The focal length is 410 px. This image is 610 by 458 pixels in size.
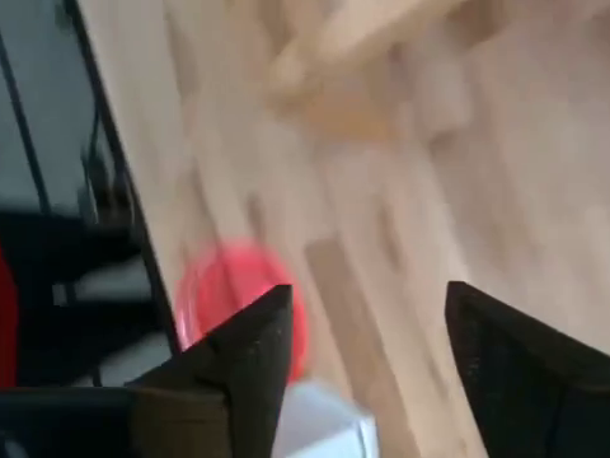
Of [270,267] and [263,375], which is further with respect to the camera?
[270,267]

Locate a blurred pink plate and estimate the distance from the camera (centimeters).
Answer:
(223, 293), 43.5 centimeters

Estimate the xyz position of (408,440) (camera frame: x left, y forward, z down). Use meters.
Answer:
(-0.089, 0.345, 0.181)

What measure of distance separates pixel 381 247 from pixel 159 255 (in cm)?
26.4

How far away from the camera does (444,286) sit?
1.059 ft

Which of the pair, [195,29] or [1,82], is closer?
[195,29]

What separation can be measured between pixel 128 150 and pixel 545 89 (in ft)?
1.421

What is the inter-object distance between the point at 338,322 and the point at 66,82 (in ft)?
5.279

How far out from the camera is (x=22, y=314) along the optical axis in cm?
67.0

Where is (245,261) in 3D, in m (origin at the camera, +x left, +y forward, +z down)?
(0.058, 0.418, 0.033)

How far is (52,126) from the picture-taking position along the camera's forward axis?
1.598 meters

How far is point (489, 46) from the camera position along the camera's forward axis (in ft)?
0.971

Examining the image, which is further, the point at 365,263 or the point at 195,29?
the point at 195,29

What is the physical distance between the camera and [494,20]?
29.3 cm

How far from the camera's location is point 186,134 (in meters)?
0.447

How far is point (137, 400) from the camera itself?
3.7cm

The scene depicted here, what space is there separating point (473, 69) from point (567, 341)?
28.4 centimetres

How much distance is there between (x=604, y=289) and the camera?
269 mm
